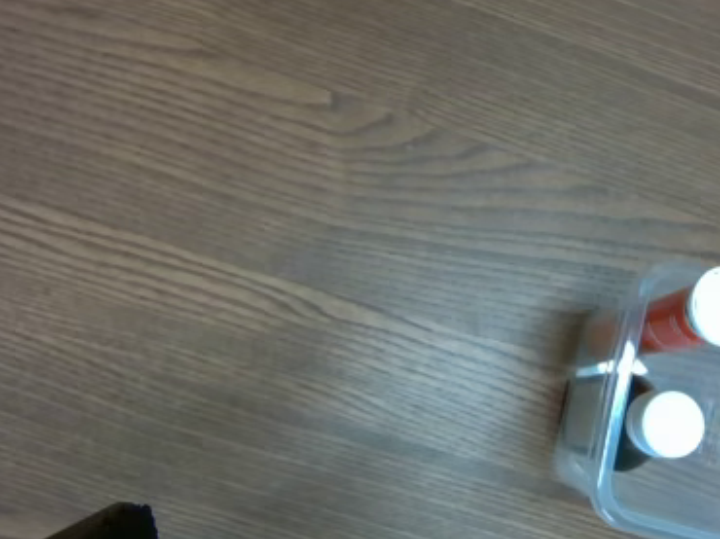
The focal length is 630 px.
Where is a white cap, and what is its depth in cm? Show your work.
Position in the image: (666, 425)
Edges: (625, 424), (703, 424)
Span in pixels = 703 - 625 = 78 px
Actual span ≈ 3.4 cm
Distance = focal length · actual span / span in pixels = 630 · 3.4 / 78 = 27.5 cm
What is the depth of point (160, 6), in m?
0.382
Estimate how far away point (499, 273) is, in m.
0.396
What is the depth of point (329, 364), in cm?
37.1
